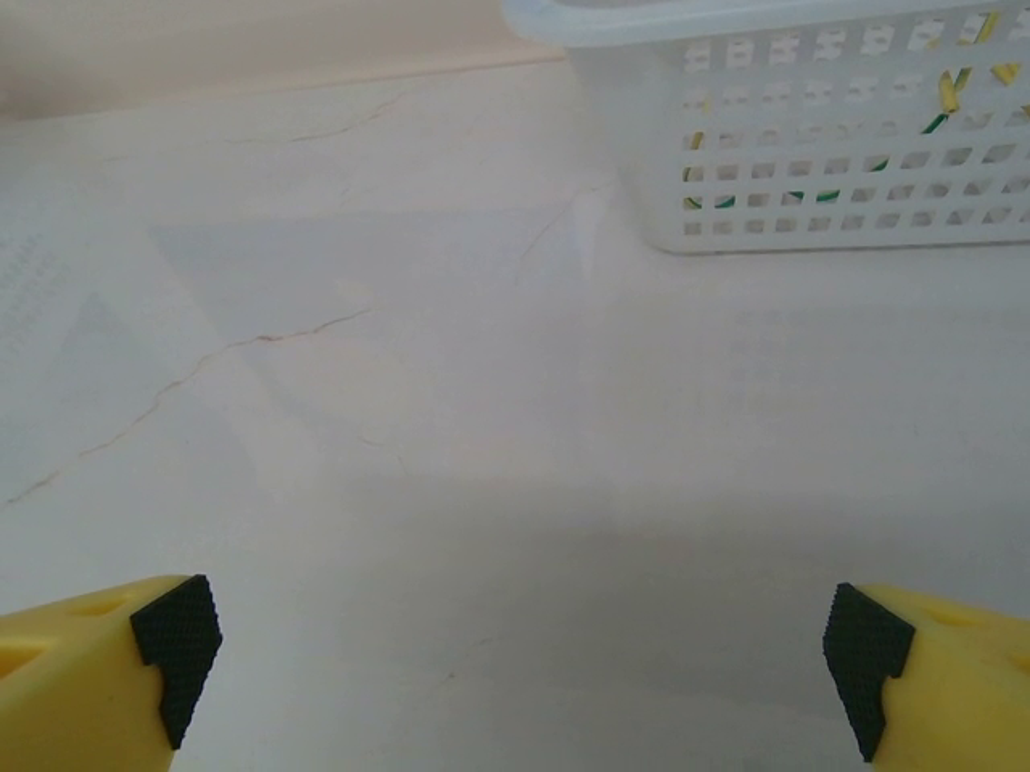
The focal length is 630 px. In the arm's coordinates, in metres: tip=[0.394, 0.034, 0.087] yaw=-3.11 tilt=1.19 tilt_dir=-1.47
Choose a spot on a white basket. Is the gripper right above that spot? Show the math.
White basket: pixel (766, 132)
Where the gripper would land: (573, 729)
Offset right in the picture ≈ 0.072 m
Offset up in the picture ≈ 0.143 m
Picture right, in the arm's axes = (cos(yaw), sin(yaw)) = (cos(-3.11), sin(-3.11)) = (-1.000, -0.032)
Picture up, in the arm's axes = (-sin(yaw), cos(yaw)) = (0.032, -1.000)
Move = offset right · picture right + offset up · picture up = 0.072 · (-1.000, -0.032) + 0.143 · (0.032, -1.000) = (-0.067, -0.145) m
Target = tip + move = (0.394, 0.034) + (-0.067, -0.145) = (0.327, -0.111) m
Distance to move = √((-0.067)² + (-0.145)²) = 0.160 m
Lined up (within 0.02 m)? 0.160 ≥ 0.02, so no
